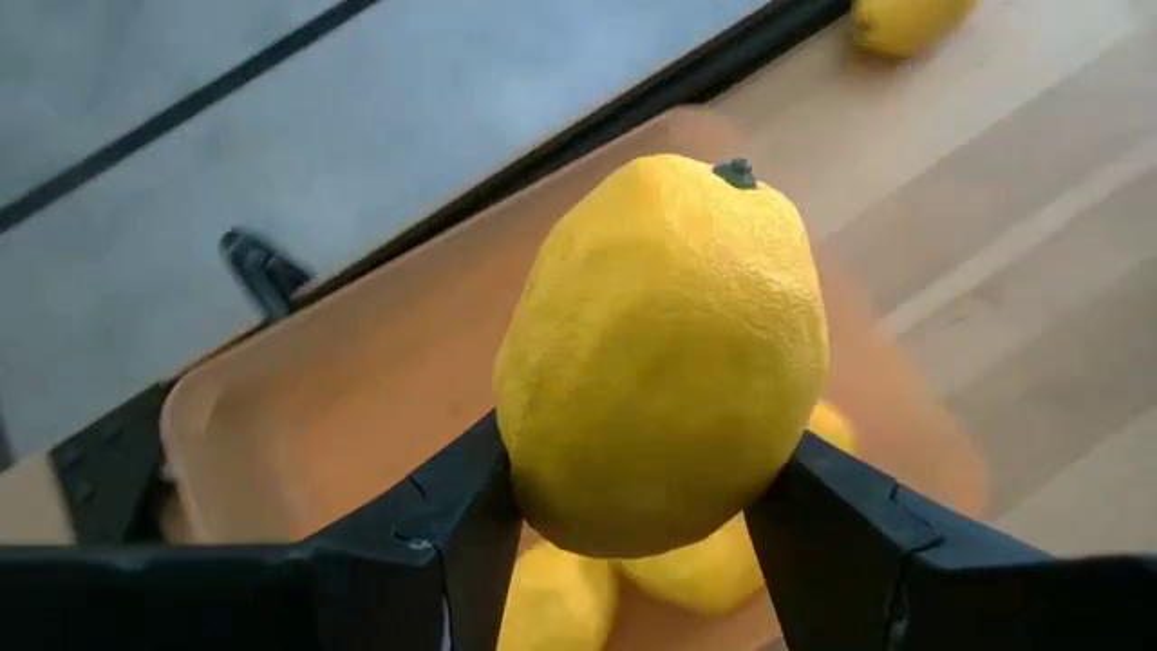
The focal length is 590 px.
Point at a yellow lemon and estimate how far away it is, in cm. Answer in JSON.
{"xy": [660, 364], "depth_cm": 7.5}
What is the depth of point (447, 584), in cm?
6.2
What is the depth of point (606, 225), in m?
0.077
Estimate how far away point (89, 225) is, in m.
1.401
